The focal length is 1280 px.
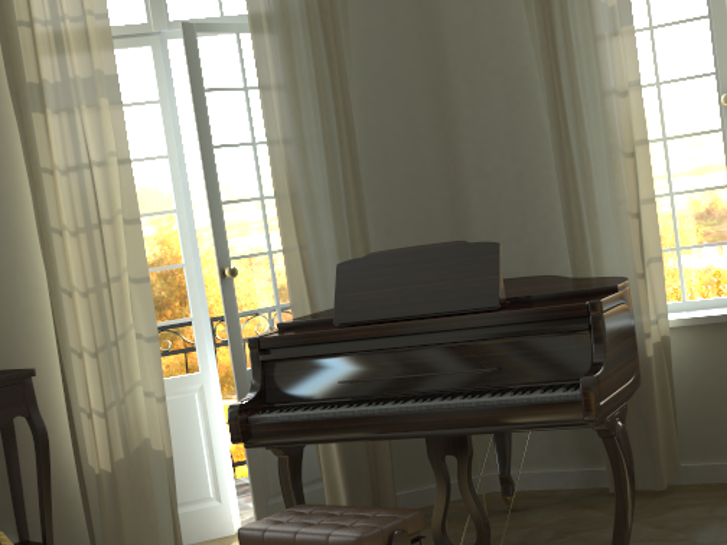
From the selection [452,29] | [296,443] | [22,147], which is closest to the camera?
[296,443]

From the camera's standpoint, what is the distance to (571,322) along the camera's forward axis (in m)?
4.82

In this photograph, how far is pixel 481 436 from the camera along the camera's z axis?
7.03m

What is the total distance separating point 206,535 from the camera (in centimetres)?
678

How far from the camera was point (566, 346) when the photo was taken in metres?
4.80

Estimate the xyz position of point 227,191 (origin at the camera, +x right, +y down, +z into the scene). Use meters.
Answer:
(-0.71, -0.42, 6.62)

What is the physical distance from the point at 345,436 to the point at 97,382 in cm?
164

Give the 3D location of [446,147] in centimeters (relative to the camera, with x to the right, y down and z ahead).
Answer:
(45, -67, 698)

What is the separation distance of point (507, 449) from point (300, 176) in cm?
173

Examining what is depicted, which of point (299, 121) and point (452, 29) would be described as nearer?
point (299, 121)

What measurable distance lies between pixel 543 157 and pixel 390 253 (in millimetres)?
1820

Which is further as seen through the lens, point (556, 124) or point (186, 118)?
point (186, 118)

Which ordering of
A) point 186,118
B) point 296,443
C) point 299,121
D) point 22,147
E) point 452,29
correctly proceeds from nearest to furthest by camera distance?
point 296,443
point 22,147
point 299,121
point 452,29
point 186,118

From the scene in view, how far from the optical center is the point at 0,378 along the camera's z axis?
18.7ft

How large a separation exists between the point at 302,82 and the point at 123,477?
2172 mm

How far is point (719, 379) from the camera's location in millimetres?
6507

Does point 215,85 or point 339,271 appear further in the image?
point 215,85

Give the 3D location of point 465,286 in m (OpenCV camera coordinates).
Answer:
(0.40, 0.06, 5.04)

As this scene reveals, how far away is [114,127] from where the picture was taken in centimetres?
617

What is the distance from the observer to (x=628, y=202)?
6.37 m

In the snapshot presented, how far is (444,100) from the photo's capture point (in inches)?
274

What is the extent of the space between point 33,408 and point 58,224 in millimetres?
894

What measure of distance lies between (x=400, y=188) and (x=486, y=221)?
0.50 metres
